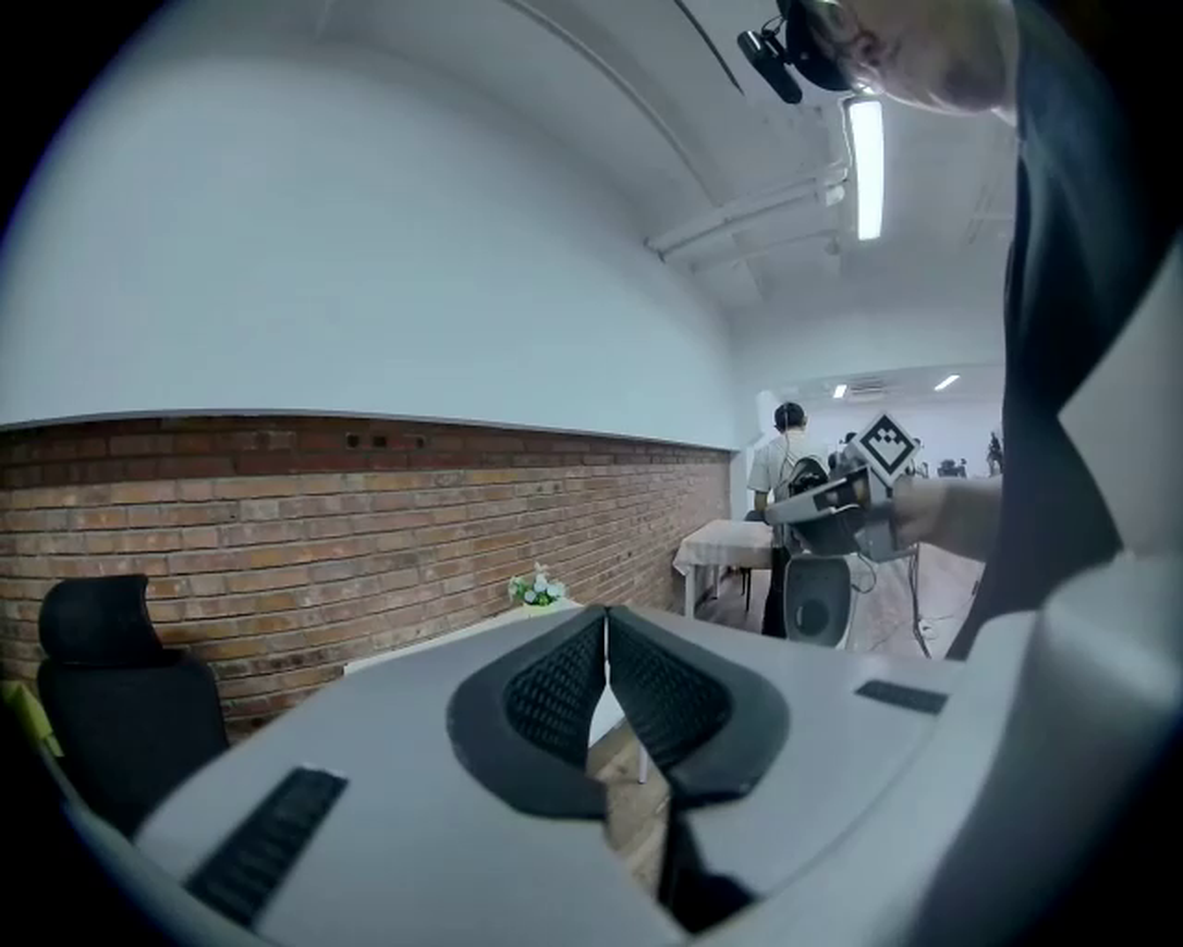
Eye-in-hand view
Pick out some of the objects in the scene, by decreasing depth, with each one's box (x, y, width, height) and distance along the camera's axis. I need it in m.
table with white tablecloth: [673, 520, 100, 98], 1.733 m
white flower bouquet: [508, 562, 58, 45], 0.832 m

